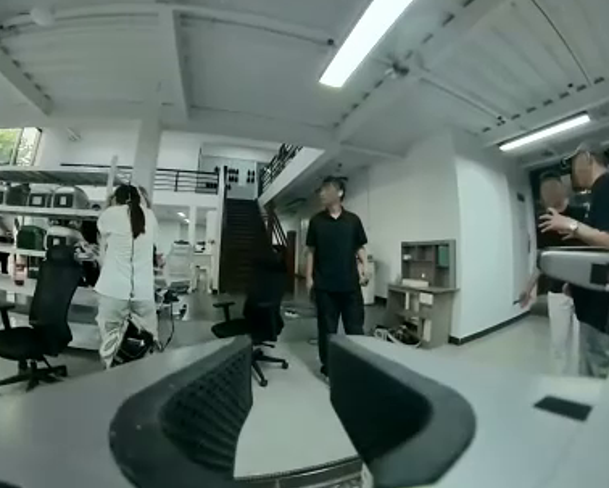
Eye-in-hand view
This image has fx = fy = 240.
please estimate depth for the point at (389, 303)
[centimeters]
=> ~352 centimeters
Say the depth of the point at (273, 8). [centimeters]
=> ~130 centimeters
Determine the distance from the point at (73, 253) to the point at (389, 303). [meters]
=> ~3.79 meters
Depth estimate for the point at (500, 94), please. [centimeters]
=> ~208 centimeters
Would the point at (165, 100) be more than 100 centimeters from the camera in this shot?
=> yes
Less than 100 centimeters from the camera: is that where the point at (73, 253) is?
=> no
